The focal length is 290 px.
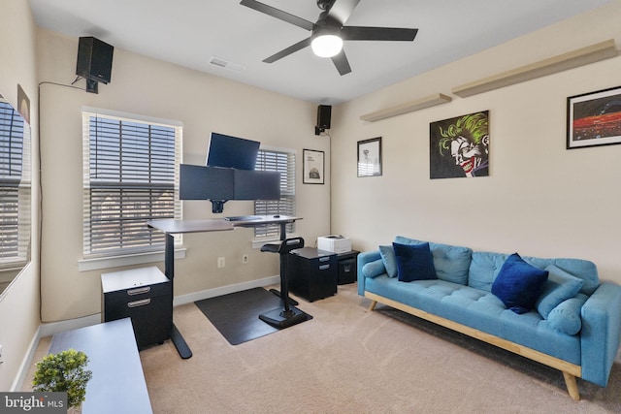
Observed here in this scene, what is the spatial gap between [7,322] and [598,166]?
425 centimetres

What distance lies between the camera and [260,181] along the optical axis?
3486mm

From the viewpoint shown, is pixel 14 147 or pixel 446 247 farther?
pixel 446 247

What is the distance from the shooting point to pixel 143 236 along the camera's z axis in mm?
3096

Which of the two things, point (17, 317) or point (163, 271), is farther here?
point (163, 271)

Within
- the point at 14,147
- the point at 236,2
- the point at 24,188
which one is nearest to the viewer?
the point at 14,147

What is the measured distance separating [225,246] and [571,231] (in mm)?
3542

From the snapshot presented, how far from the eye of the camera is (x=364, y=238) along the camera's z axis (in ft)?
13.9

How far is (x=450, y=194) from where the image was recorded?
328cm

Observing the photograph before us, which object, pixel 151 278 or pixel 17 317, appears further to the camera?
pixel 151 278

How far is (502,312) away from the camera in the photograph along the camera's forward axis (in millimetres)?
2230

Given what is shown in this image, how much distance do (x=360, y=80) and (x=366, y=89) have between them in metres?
0.34

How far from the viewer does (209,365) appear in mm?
2213

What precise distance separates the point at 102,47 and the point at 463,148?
3.70 m

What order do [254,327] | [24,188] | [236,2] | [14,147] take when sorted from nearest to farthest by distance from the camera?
[14,147] → [24,188] → [236,2] → [254,327]

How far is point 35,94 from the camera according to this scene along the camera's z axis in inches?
95.2

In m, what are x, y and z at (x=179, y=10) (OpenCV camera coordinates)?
(-1.06, -1.59, 2.33)

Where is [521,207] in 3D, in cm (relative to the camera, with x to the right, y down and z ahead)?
(201, 1, 275)

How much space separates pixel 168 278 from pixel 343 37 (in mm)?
2518

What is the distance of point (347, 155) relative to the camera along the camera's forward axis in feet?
14.7

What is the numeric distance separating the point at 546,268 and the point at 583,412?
1011 mm

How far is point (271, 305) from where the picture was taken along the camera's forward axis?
3336 millimetres

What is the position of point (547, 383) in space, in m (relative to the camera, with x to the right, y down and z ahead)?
(1.65, 1.23, 2.00)
